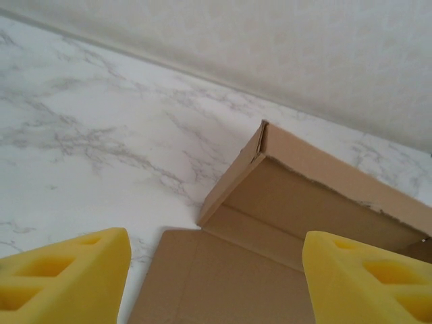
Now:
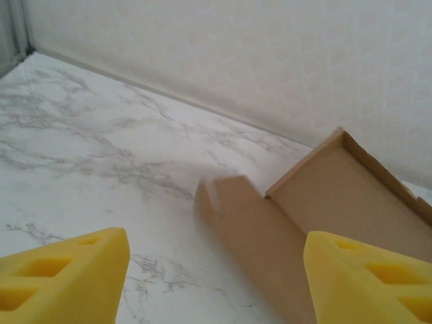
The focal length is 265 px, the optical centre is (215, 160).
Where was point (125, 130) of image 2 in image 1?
[67, 93]
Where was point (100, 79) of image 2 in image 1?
[29, 30]
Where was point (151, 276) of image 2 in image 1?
hidden
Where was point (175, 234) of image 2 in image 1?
[133, 207]
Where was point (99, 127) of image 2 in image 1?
[33, 90]
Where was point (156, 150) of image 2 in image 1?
[105, 115]
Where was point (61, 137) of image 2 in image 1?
out of view
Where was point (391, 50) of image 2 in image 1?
out of view
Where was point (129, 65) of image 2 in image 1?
[65, 13]
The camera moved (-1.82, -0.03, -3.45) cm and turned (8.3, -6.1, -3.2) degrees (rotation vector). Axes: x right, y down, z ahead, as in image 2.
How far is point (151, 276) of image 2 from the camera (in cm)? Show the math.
In image 1: hidden, so can't triangulate
Estimated depth ≈ 31.9 cm
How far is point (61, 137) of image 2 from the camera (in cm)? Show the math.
In image 1: out of view, so can't triangulate
Estimated depth ≈ 39.9 cm
